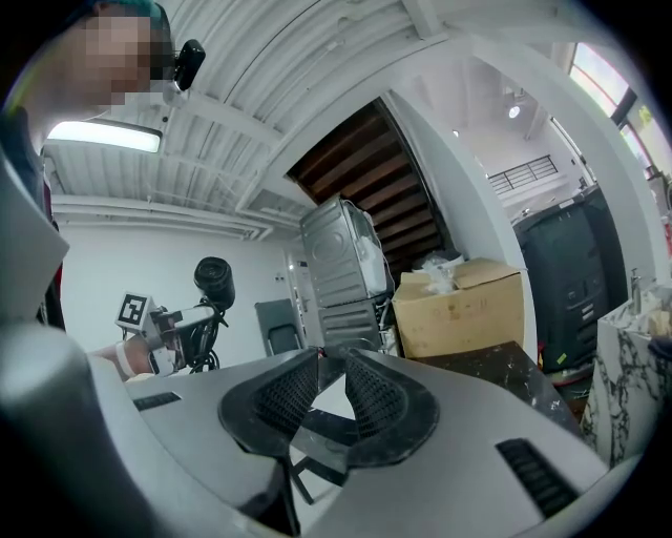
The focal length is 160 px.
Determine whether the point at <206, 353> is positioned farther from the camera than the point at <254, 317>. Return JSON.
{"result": false}
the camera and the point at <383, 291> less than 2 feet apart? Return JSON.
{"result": false}
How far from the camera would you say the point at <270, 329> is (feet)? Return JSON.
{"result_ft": 7.1}
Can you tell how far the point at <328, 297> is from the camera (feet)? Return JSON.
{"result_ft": 4.1}
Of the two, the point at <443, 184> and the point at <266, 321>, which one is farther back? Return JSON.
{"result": "point at <266, 321>"}
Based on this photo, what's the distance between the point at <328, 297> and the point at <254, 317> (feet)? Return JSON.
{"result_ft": 5.1}
